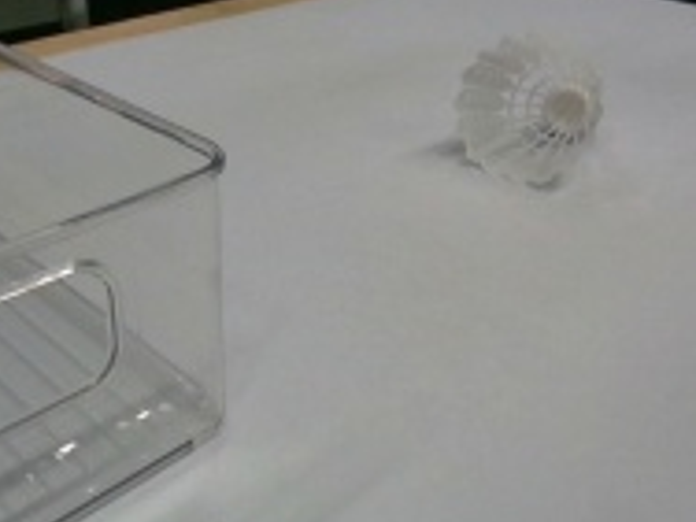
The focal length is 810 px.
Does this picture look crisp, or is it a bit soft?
A bit soft and blurry.
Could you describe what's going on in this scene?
A white shuttlecock rests on a pale, whitish surface toward the upper right. At the left is part of a clear plastic bin with a rounded handle opening, and a strip of light brown edging shows at the top left.
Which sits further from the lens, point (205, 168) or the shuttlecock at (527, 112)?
The shuttlecock at (527, 112)
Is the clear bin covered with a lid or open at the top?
The clear bin is open at the top.
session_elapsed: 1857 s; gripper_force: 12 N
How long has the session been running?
1857 s
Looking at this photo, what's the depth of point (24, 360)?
0.228 m
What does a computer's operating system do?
It manages the computer's hardware and lets programs run on it.
